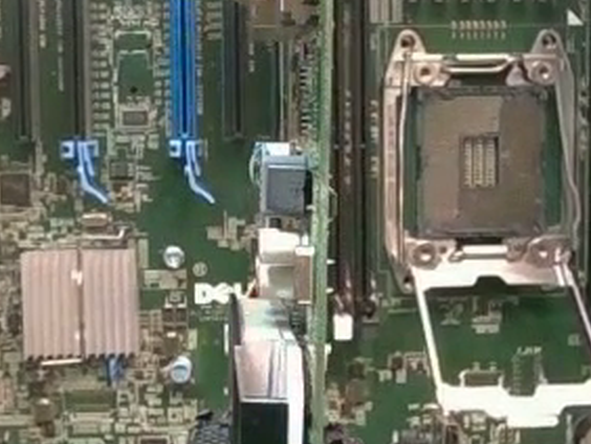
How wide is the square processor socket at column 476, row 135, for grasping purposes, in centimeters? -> 5.0cm
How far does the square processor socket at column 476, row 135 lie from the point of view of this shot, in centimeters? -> 32.2cm
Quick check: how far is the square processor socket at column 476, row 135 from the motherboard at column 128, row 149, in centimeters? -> 13.6cm
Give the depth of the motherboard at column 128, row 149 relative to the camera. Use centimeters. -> 32.2cm
